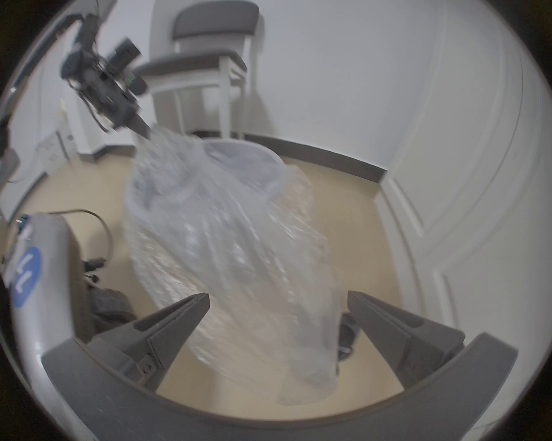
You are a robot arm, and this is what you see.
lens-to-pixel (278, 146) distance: 0.77 m
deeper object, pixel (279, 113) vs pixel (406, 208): pixel (279, 113)
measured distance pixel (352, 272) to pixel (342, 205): 0.29 m
